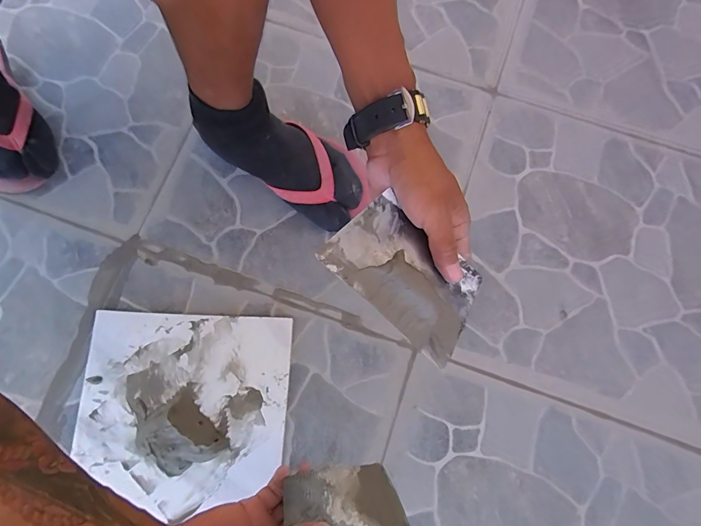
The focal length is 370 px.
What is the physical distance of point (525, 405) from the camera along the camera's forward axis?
1.530ft

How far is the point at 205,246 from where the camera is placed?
50.2 cm

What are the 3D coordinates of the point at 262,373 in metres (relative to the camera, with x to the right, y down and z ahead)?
(-0.110, 0.139, 0.456)

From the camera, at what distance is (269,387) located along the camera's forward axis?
452mm

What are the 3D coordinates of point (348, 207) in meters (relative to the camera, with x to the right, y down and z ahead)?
(-0.004, -0.073, 0.500)

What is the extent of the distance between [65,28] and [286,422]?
2.213 ft

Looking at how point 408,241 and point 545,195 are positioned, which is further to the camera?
point 545,195

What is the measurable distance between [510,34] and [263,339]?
0.588 m

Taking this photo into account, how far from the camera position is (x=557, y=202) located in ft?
1.753

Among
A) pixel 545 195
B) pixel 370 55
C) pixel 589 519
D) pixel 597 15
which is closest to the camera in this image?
pixel 370 55

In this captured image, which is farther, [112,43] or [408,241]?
[112,43]

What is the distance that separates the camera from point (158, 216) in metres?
0.508

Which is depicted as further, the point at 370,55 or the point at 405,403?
the point at 405,403

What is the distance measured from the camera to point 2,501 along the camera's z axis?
0.213m

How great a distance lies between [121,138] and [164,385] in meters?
0.356

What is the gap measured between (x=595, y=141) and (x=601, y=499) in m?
0.478

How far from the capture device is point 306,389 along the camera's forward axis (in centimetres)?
45.9

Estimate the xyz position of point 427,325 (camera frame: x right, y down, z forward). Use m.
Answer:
(0.063, 0.052, 0.306)

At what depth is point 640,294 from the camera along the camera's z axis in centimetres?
50.6

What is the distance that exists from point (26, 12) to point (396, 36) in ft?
2.038

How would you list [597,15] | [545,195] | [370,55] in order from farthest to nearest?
[597,15] → [545,195] → [370,55]

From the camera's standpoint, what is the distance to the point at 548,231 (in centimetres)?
52.5

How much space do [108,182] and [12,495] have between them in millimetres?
415
